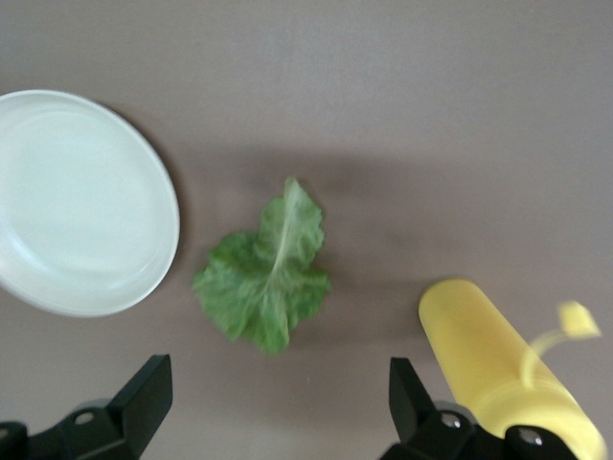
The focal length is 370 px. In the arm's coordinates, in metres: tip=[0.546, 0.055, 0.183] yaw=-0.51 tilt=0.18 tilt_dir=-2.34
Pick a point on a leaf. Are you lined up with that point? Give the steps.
Leaf: at (259, 287)
Where the gripper would land: (303, 243)
Error right in the image ≈ -0.041 m
Error up in the image ≈ -0.040 m
Image right, in the arm's axes = (cos(yaw), sin(yaw)) = (cos(-0.51), sin(-0.51)) = (0.873, -0.488)
Image up, in the arm's axes = (-sin(yaw), cos(yaw)) = (0.488, 0.873)
Move = error right × image right + error up × image up = -0.041 × (0.873, -0.488) + (-0.040) × (0.488, 0.873) = (-0.055, -0.015) m
New position = tip + move = (0.546, 0.055) + (-0.055, -0.015) = (0.491, 0.040) m
Distance to move = √((-0.055)² + (-0.015)²) = 0.057 m
Lined up (within 0.02 m)? 0.057 ≥ 0.02, so no
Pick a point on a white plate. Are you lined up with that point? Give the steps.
White plate: at (90, 210)
Where the gripper would land: (303, 243)
Error right in the image ≈ -0.195 m
Error up in the image ≈ 0.029 m
Image right, in the arm's axes = (cos(yaw), sin(yaw)) = (cos(-0.51), sin(-0.51)) = (0.873, -0.488)
Image up, in the arm's axes = (-sin(yaw), cos(yaw)) = (0.488, 0.873)
Move = error right × image right + error up × image up = -0.195 × (0.873, -0.488) + 0.029 × (0.488, 0.873) = (-0.156, 0.120) m
New position = tip + move = (0.546, 0.055) + (-0.156, 0.120) = (0.390, 0.175) m
Distance to move = √((-0.156)² + 0.120²) = 0.197 m
Lined up (within 0.02 m)? 0.197 ≥ 0.02, so no
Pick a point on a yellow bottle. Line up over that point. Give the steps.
Yellow bottle: at (480, 350)
Where the gripper would land: (303, 243)
Error right in the image ≈ 0.124 m
Error up in the image ≈ -0.045 m
Image right, in the arm's axes = (cos(yaw), sin(yaw)) = (cos(-0.51), sin(-0.51)) = (0.873, -0.488)
Image up, in the arm's axes = (-sin(yaw), cos(yaw)) = (0.488, 0.873)
Move = error right × image right + error up × image up = 0.124 × (0.873, -0.488) + (-0.045) × (0.488, 0.873) = (0.086, -0.100) m
New position = tip + move = (0.546, 0.055) + (0.086, -0.100) = (0.632, -0.045) m
Distance to move = √(0.086² + (-0.100)²) = 0.132 m
Lined up before the move (within 0.02 m)? 0.132 ≥ 0.02, so no
